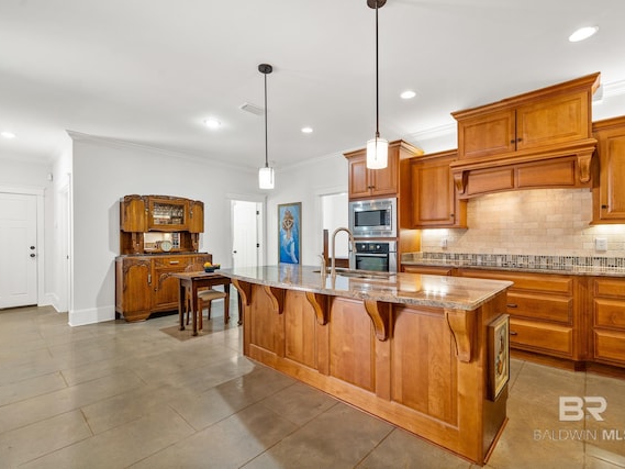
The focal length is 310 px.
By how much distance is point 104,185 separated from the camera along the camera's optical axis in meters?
4.58

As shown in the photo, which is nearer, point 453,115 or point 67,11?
point 67,11

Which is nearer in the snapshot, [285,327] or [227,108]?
[285,327]

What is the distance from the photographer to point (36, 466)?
167 cm

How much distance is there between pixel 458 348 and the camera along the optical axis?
5.34ft

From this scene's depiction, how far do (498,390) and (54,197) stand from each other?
23.3ft

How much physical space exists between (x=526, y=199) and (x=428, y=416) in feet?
9.12

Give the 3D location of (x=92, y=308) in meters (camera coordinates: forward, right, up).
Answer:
(4.45, -3.14, -1.05)

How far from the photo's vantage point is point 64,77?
282cm

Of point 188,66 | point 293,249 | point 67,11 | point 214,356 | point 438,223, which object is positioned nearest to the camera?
point 67,11

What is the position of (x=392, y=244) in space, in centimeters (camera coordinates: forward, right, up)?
(392, 103, -13)

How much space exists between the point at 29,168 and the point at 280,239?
459cm

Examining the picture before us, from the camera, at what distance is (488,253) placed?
3.70 m

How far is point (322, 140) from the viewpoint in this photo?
4.64 metres

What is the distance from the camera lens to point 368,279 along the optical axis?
7.43 ft

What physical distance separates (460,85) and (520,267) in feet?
6.23

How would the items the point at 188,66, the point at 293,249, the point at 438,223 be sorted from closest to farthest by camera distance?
the point at 188,66, the point at 438,223, the point at 293,249

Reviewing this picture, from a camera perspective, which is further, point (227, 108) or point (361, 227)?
point (361, 227)

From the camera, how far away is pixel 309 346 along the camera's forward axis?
2512mm

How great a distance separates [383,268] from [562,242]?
1.92 m

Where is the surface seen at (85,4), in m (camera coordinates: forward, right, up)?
(1.95, -1.42, 1.44)

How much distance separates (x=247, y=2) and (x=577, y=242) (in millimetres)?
3677

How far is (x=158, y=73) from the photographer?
2.75 metres
